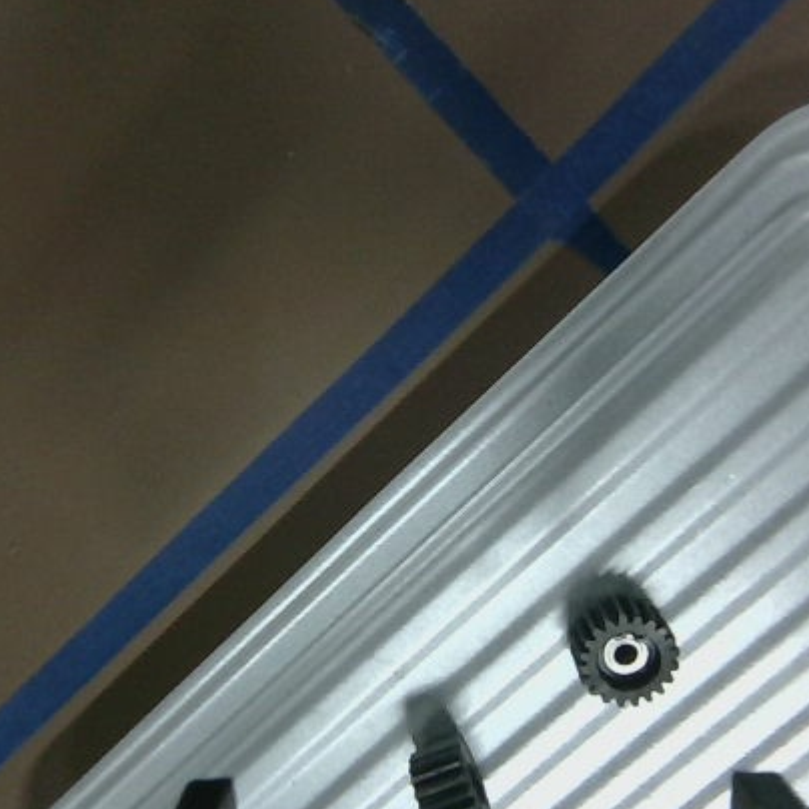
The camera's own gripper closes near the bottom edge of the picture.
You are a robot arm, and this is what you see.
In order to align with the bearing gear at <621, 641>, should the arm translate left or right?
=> right
